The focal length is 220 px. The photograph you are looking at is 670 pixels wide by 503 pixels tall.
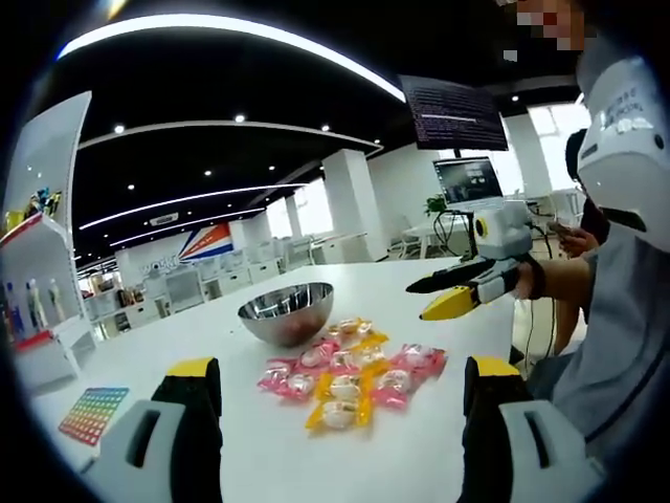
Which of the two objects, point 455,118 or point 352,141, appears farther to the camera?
point 352,141

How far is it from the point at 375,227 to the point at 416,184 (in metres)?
1.49

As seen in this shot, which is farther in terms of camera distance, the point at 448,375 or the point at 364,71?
the point at 364,71

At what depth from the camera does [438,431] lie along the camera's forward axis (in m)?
0.15

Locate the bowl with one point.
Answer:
[286,311]

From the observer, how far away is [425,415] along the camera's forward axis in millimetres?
177

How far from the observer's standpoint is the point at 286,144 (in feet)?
12.61

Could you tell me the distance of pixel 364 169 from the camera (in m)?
4.69

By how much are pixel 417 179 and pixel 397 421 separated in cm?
526.1

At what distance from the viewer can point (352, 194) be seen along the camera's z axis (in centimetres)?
441.2

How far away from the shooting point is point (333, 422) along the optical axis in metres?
0.19

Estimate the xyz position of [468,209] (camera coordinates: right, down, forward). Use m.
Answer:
(0.499, -0.187, 0.765)

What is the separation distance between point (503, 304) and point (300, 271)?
3.548 ft

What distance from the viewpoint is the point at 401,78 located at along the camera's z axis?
69.3cm

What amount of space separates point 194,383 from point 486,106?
1.36m

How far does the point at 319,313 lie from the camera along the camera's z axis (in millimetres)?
376

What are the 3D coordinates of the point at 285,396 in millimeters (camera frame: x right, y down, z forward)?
(-76, 184, 240)

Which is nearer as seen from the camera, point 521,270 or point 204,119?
point 521,270
